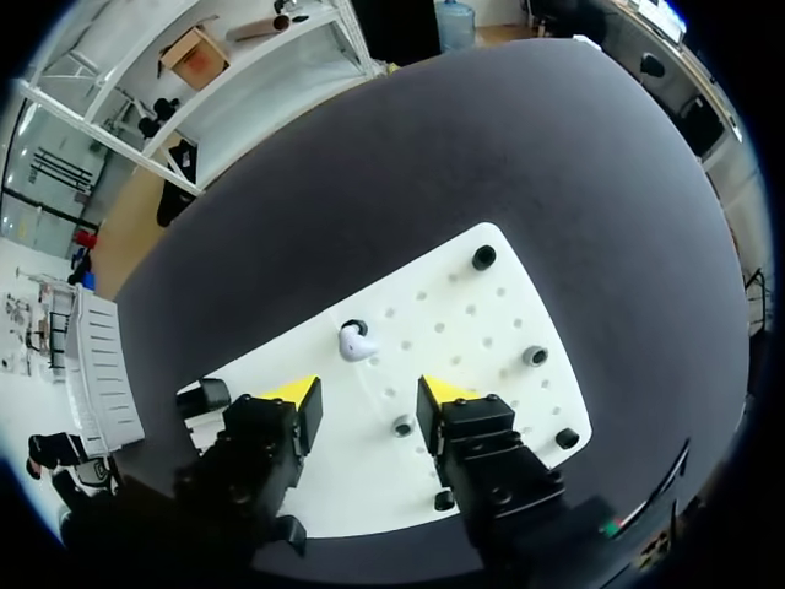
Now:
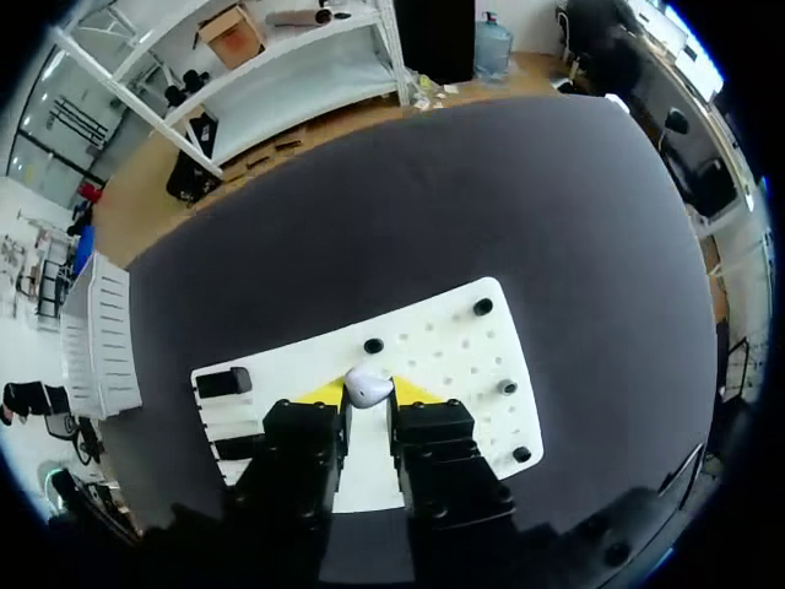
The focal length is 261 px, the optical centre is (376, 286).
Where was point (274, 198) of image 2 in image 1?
[236, 190]
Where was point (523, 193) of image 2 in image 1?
[505, 128]
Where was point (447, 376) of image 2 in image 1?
[454, 354]
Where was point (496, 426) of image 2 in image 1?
[529, 409]
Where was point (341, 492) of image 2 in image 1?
[350, 510]
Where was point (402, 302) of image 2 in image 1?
[385, 270]
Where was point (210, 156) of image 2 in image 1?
[194, 181]
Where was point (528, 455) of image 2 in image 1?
[574, 439]
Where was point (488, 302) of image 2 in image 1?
[489, 250]
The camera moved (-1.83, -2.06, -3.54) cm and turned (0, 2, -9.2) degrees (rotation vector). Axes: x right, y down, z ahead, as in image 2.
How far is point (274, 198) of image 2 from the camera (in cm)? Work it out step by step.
Same point in image 1: (236, 190)
Lens distortion: too large to triangulate
Estimated depth ≈ 23.3 cm
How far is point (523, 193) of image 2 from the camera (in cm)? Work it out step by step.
Same point in image 1: (505, 128)
Lens distortion: too large to triangulate
Estimated depth ≈ 19.0 cm
